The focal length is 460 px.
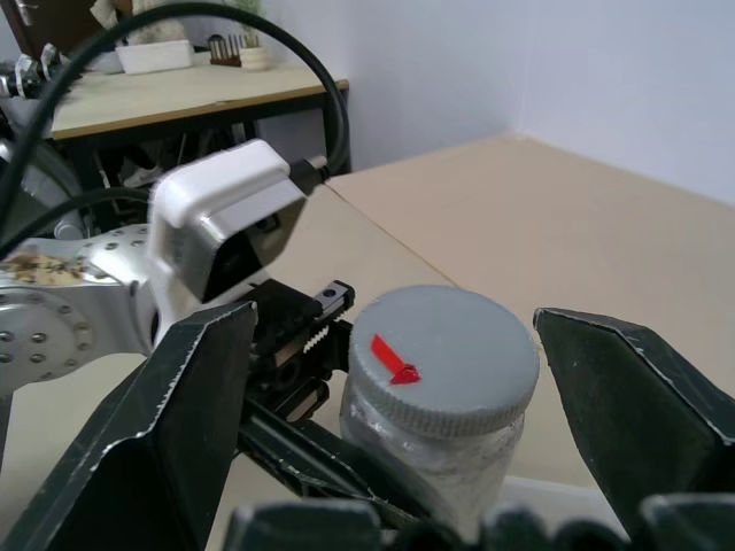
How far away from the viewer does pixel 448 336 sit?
11.6 cm

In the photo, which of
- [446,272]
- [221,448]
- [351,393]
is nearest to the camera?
[221,448]

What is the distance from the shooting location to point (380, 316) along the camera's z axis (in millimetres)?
123

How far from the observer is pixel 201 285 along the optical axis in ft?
0.474

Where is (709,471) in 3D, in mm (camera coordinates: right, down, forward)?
(46, 26, 59)

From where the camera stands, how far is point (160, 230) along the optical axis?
0.139 meters

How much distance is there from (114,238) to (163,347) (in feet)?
0.591

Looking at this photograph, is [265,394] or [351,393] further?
[265,394]

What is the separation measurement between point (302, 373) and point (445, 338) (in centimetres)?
8.7

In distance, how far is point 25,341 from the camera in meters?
0.203

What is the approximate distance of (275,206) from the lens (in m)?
0.143

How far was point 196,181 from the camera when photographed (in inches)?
5.19

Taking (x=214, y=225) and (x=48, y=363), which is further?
(x=48, y=363)

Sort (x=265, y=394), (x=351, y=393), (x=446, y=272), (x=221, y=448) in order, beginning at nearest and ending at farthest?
(x=221, y=448) → (x=351, y=393) → (x=265, y=394) → (x=446, y=272)

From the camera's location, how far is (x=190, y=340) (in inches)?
2.84

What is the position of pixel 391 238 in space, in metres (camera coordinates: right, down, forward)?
(0.035, -0.046, 0.554)

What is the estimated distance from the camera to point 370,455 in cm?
12.0

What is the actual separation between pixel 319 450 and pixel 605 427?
7.6cm

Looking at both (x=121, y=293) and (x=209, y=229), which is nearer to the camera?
(x=209, y=229)

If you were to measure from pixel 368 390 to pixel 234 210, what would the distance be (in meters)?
0.067

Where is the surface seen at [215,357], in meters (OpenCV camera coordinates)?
(-0.025, 0.014, 0.077)

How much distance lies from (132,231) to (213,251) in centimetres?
12.5

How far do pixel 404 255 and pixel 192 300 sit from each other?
1.252ft
